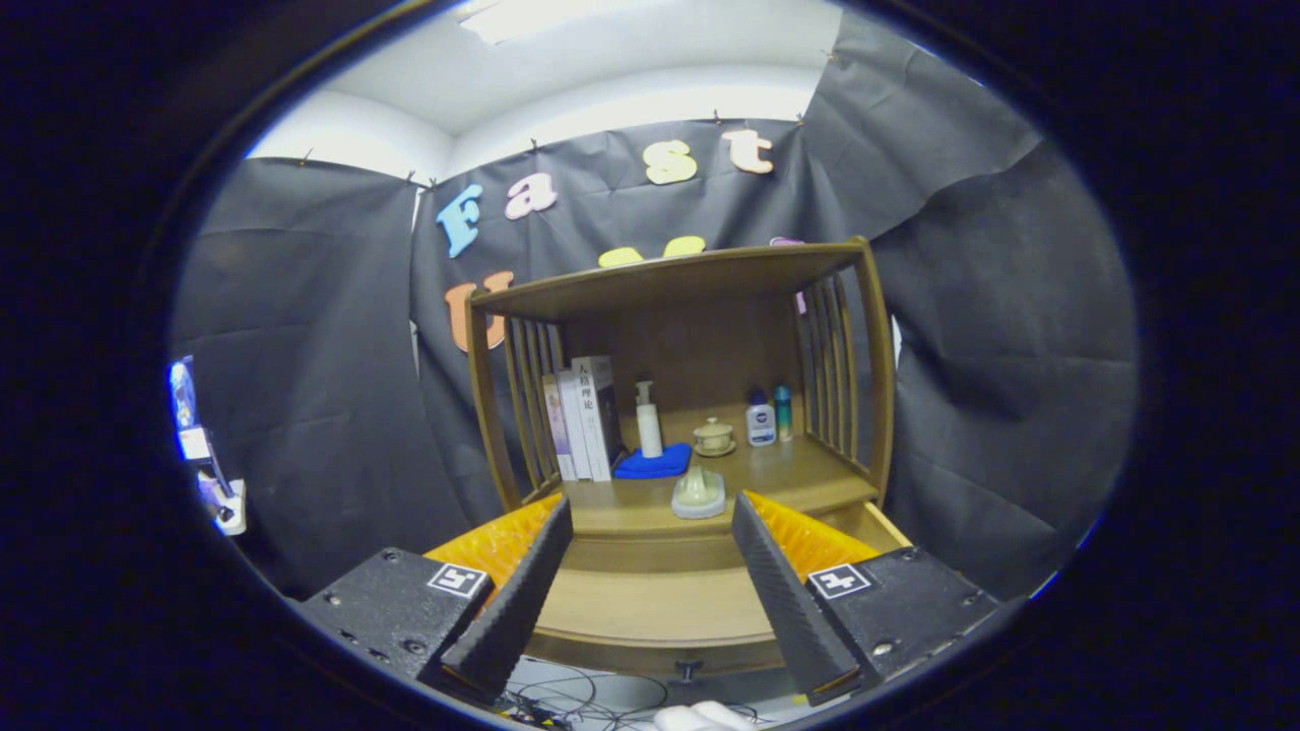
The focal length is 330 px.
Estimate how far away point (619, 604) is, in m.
0.331
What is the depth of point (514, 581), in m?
0.070
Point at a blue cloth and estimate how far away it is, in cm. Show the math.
Position in the image: (638, 468)
Opposite edges: (615, 468), (690, 457)
Span in the image = √((690 - 615)² + (468 - 457)²) = 76 px
Physical span ≈ 14.4 cm
Distance = focal length · physical span / span in the image = 330 · 14.4 / 76 = 62.5 cm
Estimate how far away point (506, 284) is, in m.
1.046
